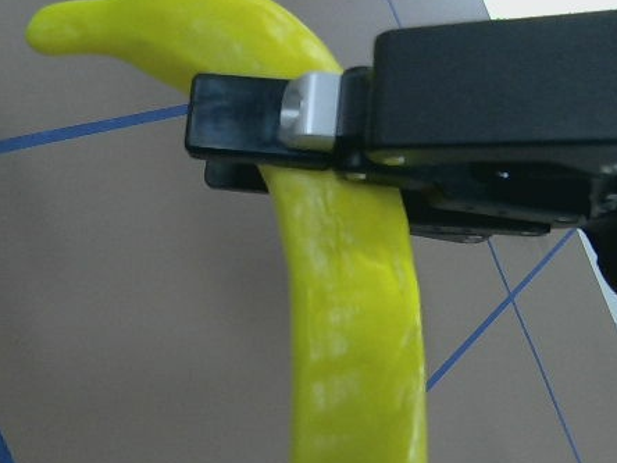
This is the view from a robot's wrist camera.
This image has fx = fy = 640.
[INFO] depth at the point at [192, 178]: 0.609 metres
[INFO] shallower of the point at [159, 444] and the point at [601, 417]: The point at [159, 444]
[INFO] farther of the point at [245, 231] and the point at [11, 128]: The point at [245, 231]
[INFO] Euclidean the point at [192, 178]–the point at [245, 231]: 0.077 metres
